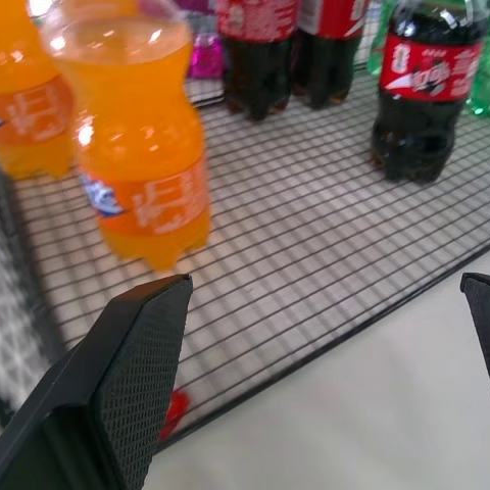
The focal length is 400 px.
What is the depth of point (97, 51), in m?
0.149
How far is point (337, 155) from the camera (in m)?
0.323
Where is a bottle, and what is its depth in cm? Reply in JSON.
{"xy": [435, 40], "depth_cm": 22.8}
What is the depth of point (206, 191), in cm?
21.8
